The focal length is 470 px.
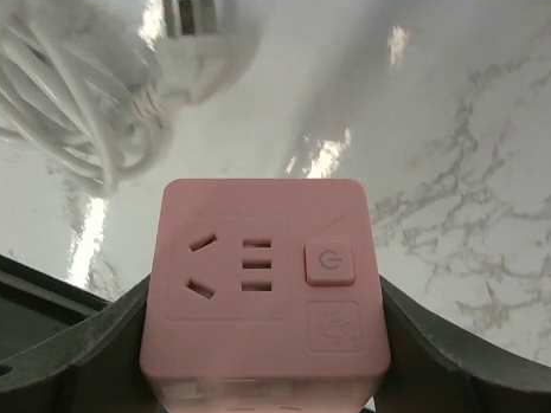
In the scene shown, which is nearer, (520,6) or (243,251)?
(243,251)

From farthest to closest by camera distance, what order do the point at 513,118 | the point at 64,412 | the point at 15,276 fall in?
the point at 15,276 > the point at 513,118 > the point at 64,412

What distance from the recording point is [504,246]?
248mm

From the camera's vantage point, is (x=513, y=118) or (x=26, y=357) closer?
(x=26, y=357)

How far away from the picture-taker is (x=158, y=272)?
0.384 feet

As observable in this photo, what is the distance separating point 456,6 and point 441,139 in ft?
0.19

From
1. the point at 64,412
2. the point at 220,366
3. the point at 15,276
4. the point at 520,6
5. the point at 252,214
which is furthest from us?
the point at 15,276

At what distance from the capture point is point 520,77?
203 mm

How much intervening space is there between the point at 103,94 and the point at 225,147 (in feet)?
0.21

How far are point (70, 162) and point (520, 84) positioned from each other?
0.678 ft

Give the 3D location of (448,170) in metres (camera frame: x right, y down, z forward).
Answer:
(0.085, -0.017, 0.229)

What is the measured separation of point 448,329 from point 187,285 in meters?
0.06

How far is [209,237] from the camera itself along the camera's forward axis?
123 millimetres

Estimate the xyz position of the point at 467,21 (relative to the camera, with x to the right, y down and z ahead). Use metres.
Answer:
(0.080, -0.077, 0.195)

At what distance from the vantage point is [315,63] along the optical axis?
21.0 cm

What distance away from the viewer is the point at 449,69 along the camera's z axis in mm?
205

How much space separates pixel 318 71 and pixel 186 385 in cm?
15.2

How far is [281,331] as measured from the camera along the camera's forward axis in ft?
0.36

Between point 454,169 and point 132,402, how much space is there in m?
0.18

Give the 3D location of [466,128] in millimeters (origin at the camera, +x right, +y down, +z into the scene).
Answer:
(89, -37, 218)

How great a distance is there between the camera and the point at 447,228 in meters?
0.25

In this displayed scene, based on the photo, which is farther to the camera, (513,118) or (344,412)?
(513,118)

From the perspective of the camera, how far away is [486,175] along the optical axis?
0.23 metres
